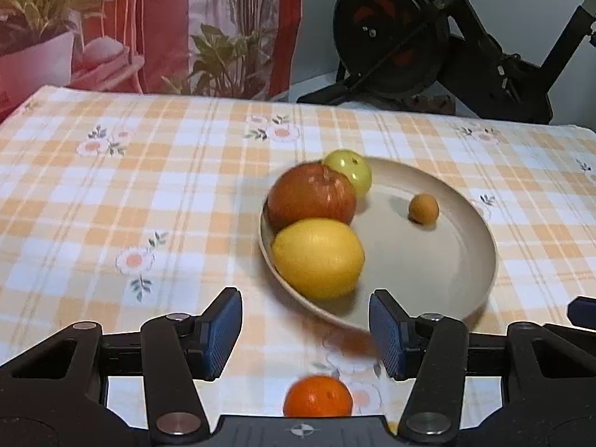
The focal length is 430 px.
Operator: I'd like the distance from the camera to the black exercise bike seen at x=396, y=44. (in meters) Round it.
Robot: Roughly 1.36 meters from the viewpoint.
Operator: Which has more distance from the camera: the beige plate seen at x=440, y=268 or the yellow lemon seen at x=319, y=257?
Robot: It's the beige plate.
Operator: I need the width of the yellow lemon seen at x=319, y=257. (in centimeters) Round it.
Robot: Maybe 6 centimeters.
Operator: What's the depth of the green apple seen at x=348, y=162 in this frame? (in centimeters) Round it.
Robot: The green apple seen at x=348, y=162 sits about 36 centimeters away.
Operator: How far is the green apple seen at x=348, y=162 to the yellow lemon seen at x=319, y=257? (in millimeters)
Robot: I get 117 millimeters.
